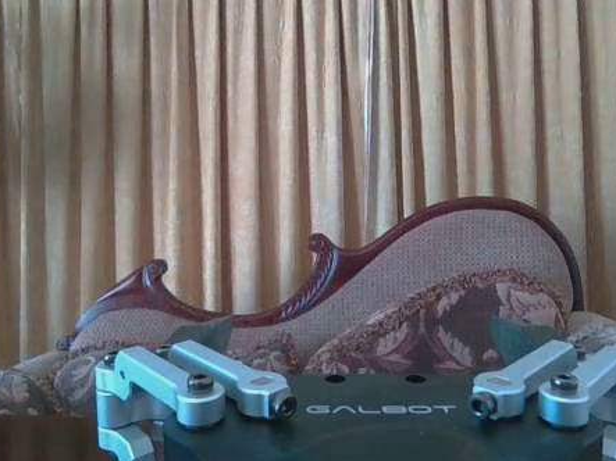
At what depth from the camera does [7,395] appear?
4.933ft

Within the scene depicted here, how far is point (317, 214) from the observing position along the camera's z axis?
7.530 ft

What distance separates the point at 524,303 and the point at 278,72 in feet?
4.76

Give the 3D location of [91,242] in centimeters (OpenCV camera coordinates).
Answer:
(-97.2, 5.1, 249.8)

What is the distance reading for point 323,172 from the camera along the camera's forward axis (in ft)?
7.48

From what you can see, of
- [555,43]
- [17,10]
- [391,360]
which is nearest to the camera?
[391,360]

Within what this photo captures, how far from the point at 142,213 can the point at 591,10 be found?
210.0cm

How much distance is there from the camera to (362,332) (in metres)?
1.51

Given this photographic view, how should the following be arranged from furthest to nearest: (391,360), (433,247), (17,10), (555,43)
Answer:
(17,10)
(555,43)
(433,247)
(391,360)

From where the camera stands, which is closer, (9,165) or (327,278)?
(327,278)

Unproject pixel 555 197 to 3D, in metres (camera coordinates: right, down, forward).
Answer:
(1.015, -0.134, 2.175)

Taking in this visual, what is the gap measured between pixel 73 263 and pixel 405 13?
183.9 cm

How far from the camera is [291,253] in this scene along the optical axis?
2335 mm

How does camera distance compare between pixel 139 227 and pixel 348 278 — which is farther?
pixel 139 227

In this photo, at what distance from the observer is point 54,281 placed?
8.273ft

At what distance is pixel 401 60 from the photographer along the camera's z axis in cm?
225.2

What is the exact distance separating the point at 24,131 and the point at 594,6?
2.54m

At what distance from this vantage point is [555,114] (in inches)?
85.30

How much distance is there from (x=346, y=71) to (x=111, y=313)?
1.32m

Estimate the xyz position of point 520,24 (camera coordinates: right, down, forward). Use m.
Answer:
(0.890, -0.864, 2.186)

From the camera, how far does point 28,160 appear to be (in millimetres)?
2514

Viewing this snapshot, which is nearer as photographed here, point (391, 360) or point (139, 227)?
point (391, 360)

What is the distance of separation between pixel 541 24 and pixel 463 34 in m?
0.32
